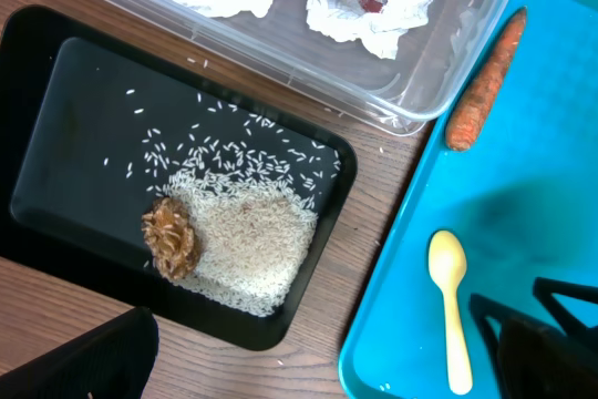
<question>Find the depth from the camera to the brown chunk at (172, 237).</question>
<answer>Somewhere near 293 mm.</answer>
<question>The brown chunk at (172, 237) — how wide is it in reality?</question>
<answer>Somewhere near 38 mm.</answer>
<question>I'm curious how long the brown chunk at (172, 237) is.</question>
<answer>Maybe 66 mm.</answer>
